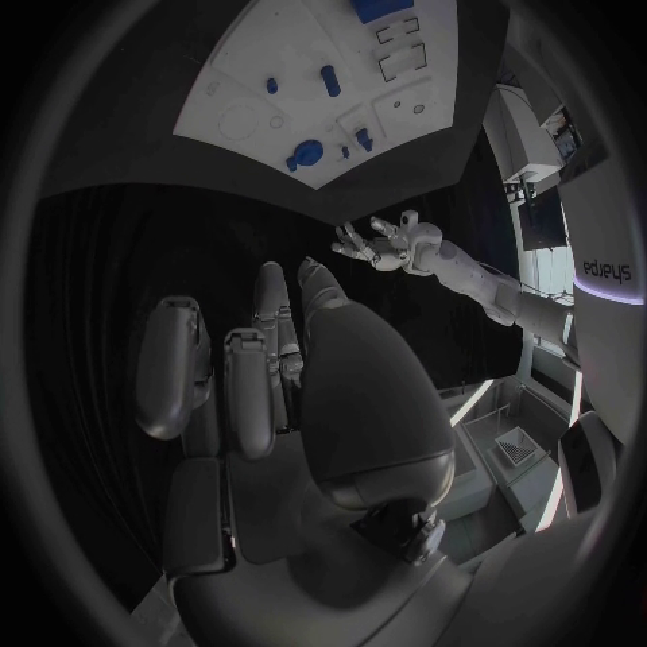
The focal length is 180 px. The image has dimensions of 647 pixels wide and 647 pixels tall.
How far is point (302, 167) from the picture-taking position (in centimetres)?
35.9

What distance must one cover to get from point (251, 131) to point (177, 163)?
138 millimetres

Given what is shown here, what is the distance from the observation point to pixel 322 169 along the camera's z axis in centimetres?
38.2

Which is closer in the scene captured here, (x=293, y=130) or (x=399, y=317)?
(x=293, y=130)

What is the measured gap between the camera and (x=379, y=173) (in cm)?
44.3

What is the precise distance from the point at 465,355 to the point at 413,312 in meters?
0.584

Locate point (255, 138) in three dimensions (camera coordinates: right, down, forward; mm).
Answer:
(-107, -249, 236)

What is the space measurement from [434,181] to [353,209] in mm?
325

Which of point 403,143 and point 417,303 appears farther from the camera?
point 417,303

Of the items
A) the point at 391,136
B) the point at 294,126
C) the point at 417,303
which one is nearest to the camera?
the point at 294,126

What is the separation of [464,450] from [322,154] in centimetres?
292.5

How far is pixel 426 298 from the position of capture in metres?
0.977

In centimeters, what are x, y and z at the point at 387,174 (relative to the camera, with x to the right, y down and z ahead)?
(20.6, -35.6, 45.5)

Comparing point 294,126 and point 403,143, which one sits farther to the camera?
point 403,143

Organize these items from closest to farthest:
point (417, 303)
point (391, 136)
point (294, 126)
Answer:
point (294, 126) < point (391, 136) < point (417, 303)

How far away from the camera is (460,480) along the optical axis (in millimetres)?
1339

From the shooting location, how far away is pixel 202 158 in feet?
0.755

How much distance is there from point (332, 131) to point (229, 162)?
0.649 feet

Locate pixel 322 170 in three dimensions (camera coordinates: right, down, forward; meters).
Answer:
(0.010, -0.298, 0.387)

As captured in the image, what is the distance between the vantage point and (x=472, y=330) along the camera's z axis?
102.8cm

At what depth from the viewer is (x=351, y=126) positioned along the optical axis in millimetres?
256

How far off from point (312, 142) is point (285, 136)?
0.056 meters

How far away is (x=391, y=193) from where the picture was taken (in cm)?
58.0
